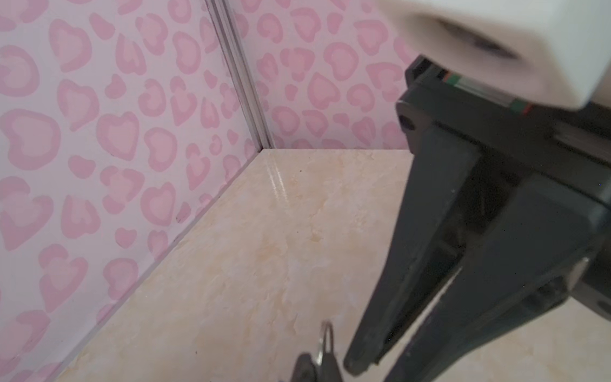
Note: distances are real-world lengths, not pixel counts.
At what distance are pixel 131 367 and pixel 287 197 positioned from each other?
32.5 centimetres

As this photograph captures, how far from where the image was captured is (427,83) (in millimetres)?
128

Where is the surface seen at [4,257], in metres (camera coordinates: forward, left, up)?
(0.457, 0.364, -0.074)

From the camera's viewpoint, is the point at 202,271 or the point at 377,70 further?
the point at 377,70

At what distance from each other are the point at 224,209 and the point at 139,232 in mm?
144

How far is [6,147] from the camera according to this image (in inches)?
17.68

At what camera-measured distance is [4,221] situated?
453mm

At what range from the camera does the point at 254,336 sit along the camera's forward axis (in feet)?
1.464

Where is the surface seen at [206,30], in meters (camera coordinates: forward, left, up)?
(0.710, 0.197, 0.301)

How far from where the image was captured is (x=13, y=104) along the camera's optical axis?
0.450 meters

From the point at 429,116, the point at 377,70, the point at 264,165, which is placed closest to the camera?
the point at 429,116

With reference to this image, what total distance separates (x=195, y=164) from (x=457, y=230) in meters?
0.640

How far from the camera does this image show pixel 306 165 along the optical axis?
725 millimetres

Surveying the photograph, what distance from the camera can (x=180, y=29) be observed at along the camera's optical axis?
2.150 feet

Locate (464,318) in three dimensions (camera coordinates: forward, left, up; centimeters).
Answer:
(10.3, -4.5, -3.3)

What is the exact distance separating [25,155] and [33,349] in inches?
9.20

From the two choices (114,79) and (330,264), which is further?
(114,79)

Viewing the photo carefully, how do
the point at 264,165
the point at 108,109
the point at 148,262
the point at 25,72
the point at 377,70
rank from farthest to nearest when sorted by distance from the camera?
1. the point at 264,165
2. the point at 377,70
3. the point at 148,262
4. the point at 108,109
5. the point at 25,72

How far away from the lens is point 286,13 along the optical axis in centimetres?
68.6

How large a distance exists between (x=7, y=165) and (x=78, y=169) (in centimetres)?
8.2

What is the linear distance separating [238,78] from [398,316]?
0.730 metres

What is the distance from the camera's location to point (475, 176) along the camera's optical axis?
0.115m

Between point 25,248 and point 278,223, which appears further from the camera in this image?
point 278,223
